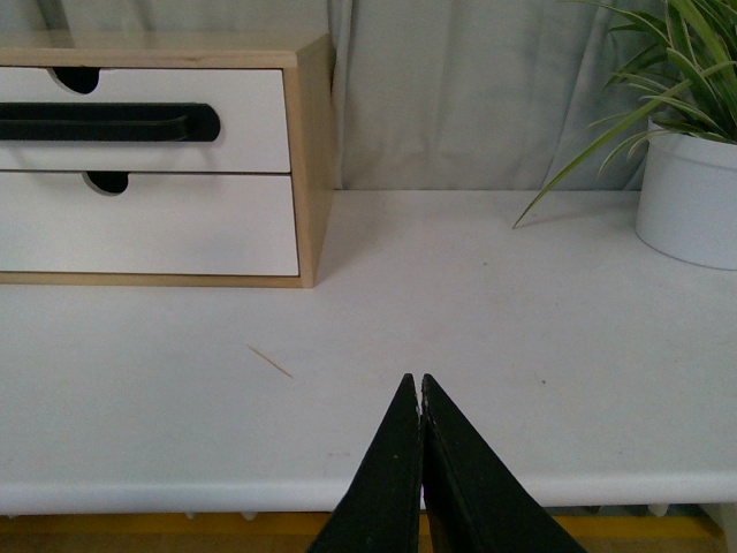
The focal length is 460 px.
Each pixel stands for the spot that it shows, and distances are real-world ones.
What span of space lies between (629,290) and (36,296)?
1.884 feet

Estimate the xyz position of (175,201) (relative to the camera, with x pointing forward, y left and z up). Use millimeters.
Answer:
(396, 168, 70)

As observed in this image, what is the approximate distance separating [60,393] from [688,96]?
610 millimetres

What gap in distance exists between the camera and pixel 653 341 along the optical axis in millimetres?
380

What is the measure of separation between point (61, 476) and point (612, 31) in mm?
678

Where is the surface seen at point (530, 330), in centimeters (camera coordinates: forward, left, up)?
(39.4, -13.9, -4.1)

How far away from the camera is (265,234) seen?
0.413 m

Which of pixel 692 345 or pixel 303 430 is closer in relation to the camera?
pixel 303 430

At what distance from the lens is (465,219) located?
587 millimetres

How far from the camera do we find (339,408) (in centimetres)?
31.8

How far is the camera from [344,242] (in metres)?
0.531

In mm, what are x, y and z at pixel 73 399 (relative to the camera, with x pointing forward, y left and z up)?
(325, 212, -84)

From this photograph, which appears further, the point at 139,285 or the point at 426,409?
the point at 139,285

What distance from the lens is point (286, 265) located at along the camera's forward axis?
431 mm

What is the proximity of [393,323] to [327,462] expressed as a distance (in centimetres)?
15.0

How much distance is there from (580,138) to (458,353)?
40.8 cm

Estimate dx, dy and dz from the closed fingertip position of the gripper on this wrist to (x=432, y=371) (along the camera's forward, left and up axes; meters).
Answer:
(0.249, -0.040, -0.046)

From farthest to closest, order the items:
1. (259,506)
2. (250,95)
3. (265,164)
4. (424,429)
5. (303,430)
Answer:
(265,164) → (250,95) → (303,430) → (259,506) → (424,429)

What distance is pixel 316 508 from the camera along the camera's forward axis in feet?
0.879

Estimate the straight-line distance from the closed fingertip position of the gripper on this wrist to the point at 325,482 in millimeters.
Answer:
196

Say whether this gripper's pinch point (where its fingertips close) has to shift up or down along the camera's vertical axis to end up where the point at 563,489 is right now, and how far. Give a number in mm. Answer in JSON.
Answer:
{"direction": "down", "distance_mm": 100}

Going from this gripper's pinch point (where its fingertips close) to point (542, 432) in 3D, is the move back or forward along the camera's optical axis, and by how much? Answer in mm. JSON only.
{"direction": "forward", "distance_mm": 200}

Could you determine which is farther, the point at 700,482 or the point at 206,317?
the point at 206,317

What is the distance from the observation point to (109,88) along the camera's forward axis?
343 mm

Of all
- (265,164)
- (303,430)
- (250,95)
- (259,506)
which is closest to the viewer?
(259,506)

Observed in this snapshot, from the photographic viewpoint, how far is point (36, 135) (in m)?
0.339

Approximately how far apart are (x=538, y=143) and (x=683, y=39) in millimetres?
202
